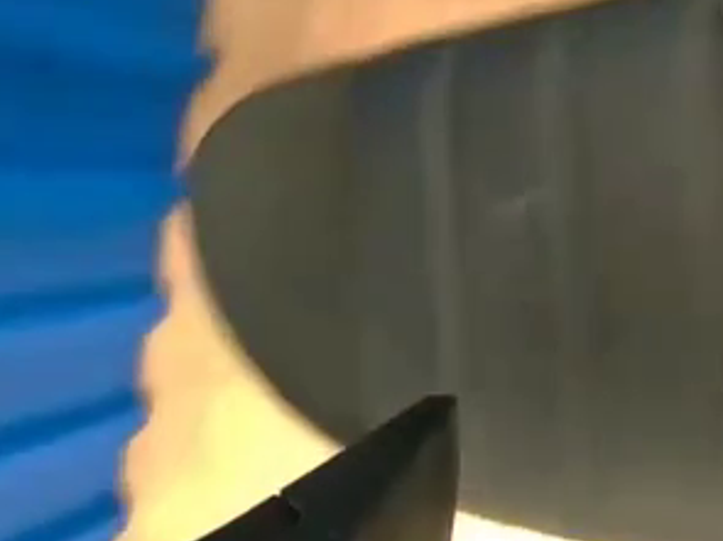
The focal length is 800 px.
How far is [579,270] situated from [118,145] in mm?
104

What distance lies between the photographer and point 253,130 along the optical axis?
7.72 inches

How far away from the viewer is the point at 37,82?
0.164 metres

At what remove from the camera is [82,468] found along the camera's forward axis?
0.210 m

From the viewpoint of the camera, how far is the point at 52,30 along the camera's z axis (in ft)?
0.536

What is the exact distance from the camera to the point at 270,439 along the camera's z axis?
0.221m

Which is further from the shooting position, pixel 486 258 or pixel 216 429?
pixel 216 429

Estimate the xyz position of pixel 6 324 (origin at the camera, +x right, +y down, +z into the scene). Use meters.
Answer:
(-0.067, 0.011, 0.171)

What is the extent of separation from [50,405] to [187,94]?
7.8 centimetres

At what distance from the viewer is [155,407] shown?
0.757 ft

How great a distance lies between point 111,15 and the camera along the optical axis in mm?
175

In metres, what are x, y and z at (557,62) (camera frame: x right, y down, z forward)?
(0.037, -0.040, 0.149)

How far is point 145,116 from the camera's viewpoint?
0.631 ft

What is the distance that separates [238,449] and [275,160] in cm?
8.1

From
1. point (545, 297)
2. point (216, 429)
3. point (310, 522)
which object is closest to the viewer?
point (310, 522)

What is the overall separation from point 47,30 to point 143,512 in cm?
13.6

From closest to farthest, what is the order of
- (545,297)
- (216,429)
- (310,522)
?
(310,522), (545,297), (216,429)

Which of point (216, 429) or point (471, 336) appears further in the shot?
point (216, 429)

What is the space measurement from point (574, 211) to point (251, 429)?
0.377ft

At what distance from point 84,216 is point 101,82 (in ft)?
0.093

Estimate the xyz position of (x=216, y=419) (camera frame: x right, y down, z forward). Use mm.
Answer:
(-38, 41, 226)

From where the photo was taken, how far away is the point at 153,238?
0.206 m

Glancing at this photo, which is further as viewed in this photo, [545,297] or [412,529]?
[545,297]
